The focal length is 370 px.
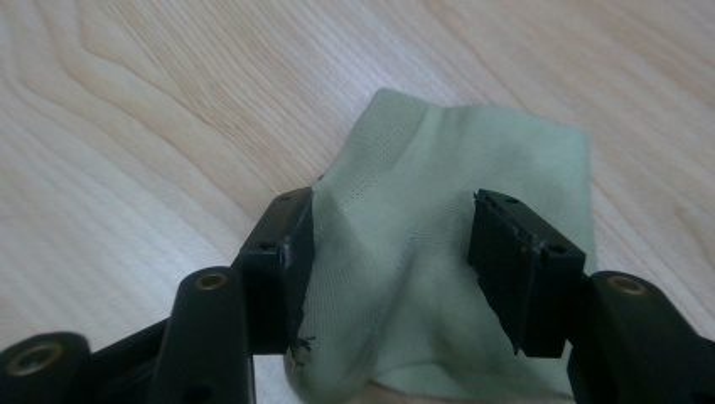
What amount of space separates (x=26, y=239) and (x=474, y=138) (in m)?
0.15

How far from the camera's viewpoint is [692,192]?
0.399 feet

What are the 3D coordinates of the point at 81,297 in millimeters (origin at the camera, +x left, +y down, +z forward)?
(89, 31, 117)

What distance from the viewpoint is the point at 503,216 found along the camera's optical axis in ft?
0.27

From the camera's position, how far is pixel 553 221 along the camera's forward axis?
0.326 feet

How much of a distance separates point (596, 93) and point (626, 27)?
30 mm

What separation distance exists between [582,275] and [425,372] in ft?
0.15

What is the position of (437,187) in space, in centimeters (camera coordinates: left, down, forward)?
(-2.2, -0.4, 9.8)

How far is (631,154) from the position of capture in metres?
0.12

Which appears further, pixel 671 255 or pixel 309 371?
pixel 671 255

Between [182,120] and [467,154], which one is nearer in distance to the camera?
[467,154]

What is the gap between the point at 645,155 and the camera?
0.409ft

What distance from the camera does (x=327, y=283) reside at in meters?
0.09

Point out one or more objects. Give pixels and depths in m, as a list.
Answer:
- pale green sock (437,278): 0.093 m

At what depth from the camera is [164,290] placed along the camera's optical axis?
0.385 ft

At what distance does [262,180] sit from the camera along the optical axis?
4.89 inches
